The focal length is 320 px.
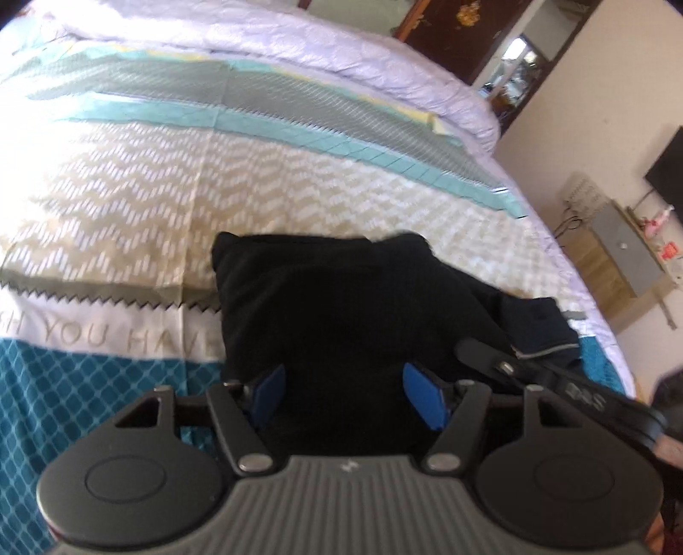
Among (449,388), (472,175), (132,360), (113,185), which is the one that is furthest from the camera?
(472,175)

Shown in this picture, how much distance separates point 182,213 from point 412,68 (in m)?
0.942

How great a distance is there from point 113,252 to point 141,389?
11.0 centimetres

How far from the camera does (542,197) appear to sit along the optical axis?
1551 mm

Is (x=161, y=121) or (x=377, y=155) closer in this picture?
(x=161, y=121)

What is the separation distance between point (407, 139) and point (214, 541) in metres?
0.684

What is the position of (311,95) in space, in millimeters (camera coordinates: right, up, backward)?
(-77, 396, -542)

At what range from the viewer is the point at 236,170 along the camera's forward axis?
306 mm

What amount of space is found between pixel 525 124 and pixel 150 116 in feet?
6.990

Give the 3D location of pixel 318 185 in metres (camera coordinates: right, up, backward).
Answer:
(-0.037, 0.125, -0.353)

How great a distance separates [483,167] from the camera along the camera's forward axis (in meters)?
0.752

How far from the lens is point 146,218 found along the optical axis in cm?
21.7

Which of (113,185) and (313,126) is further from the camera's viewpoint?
(313,126)

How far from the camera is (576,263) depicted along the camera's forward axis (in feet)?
3.481

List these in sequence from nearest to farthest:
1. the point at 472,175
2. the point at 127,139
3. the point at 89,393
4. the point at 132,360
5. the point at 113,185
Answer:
the point at 89,393 < the point at 132,360 < the point at 113,185 < the point at 127,139 < the point at 472,175

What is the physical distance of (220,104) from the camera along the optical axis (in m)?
0.388

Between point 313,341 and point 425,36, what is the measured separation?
2.466 m

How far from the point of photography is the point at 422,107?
2.884 ft

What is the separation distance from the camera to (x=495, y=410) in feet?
0.280

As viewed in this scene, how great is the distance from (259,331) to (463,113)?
3.554 feet

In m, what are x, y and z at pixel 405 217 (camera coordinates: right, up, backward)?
(0.070, 0.097, -0.394)

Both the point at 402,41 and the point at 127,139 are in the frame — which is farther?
the point at 402,41

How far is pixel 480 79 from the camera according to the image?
6.929 feet
